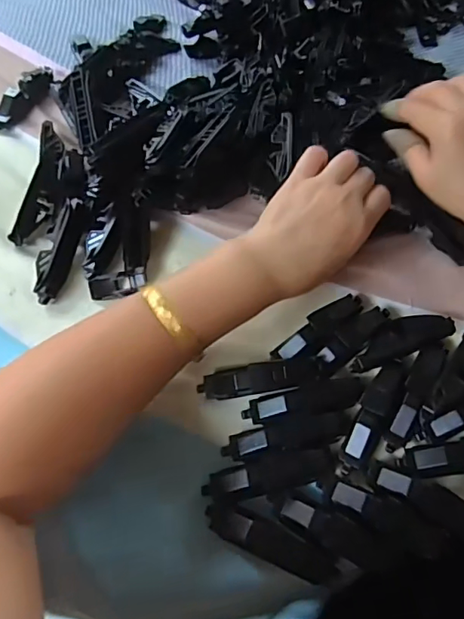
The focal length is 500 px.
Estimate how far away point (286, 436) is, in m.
0.31
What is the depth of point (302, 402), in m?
0.32
